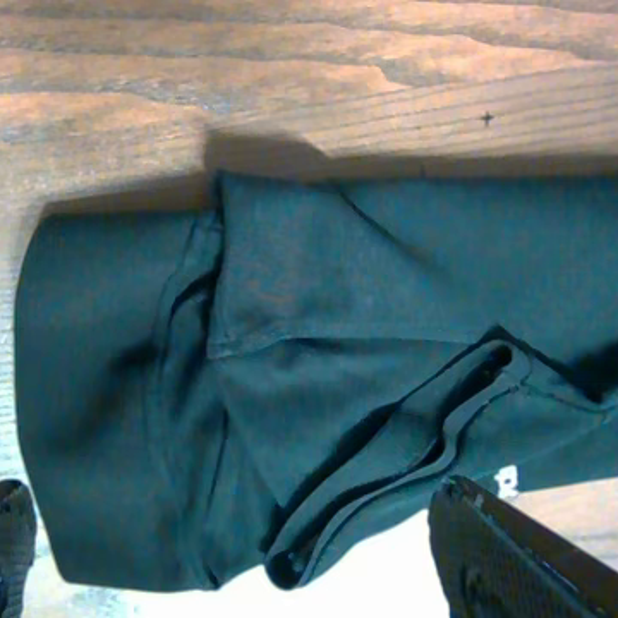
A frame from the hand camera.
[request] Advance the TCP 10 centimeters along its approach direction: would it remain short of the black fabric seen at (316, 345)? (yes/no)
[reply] Yes.
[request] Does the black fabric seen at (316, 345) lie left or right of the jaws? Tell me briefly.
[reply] Right, as far as I can tell.
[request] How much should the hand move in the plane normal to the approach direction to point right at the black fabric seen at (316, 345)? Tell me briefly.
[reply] The gripper should go 3.7 centimeters right and 5.2 centimeters down.
